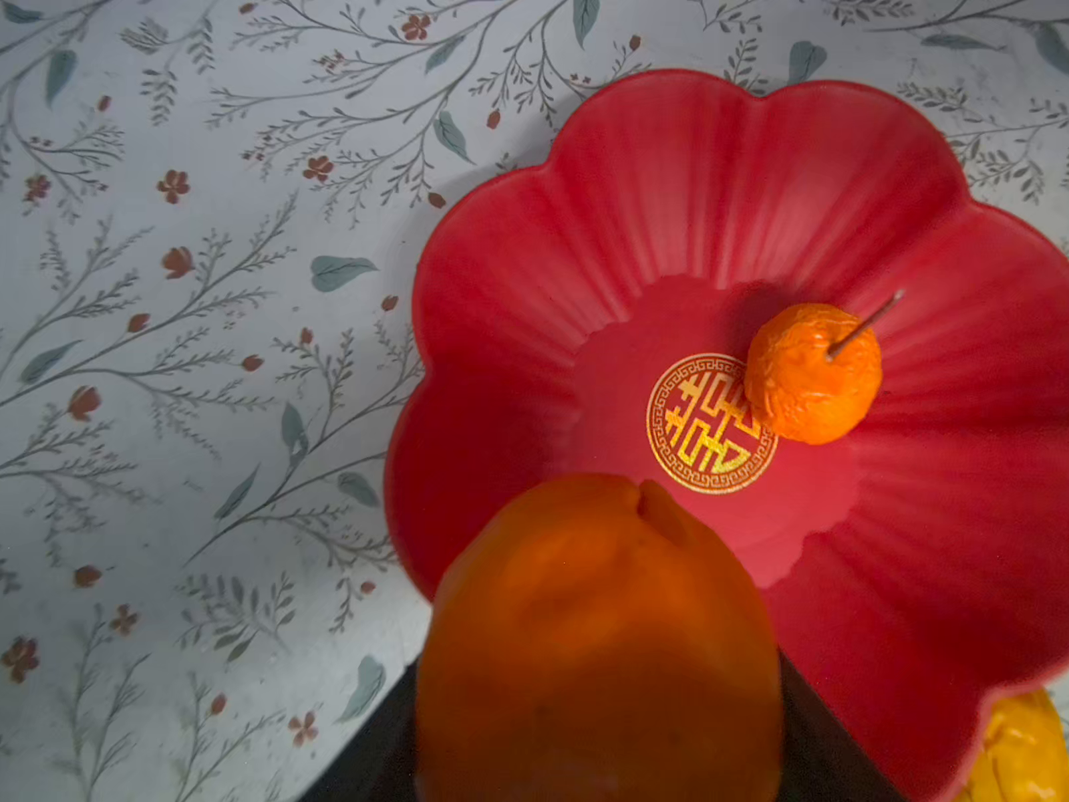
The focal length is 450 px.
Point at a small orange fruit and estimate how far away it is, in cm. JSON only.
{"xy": [598, 666], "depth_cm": 6.4}
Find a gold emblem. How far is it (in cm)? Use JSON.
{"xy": [713, 449], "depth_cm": 20.2}
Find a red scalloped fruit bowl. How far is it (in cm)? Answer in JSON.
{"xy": [923, 541], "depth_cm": 18.1}
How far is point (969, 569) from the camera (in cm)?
16.9
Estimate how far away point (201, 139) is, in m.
0.23
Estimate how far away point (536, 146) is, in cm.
23.0
